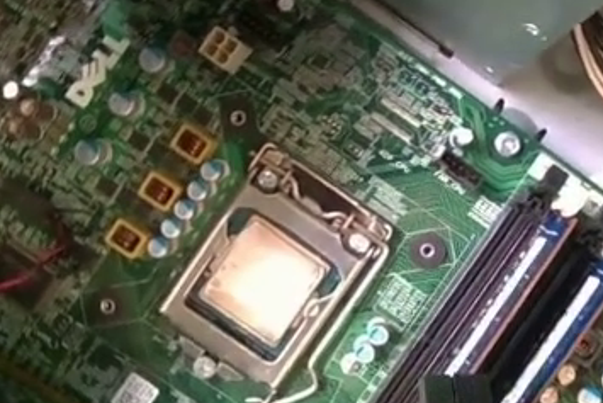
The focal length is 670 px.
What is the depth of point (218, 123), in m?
0.217
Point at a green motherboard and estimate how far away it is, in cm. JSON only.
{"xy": [202, 119], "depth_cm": 21.7}
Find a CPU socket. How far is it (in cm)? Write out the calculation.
Position in the image: (298, 250)
Opposite edges: (220, 358), (334, 187)
Apparent size = √((334 − 220)² + (358 − 187)²) = 206 px
Actual size ≈ 6.6 cm
Distance from the camera = focal length × actual size / apparent size = 670 × 6.6 / 206 = 21.5 cm
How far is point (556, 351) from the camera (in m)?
0.197
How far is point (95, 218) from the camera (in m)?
0.218
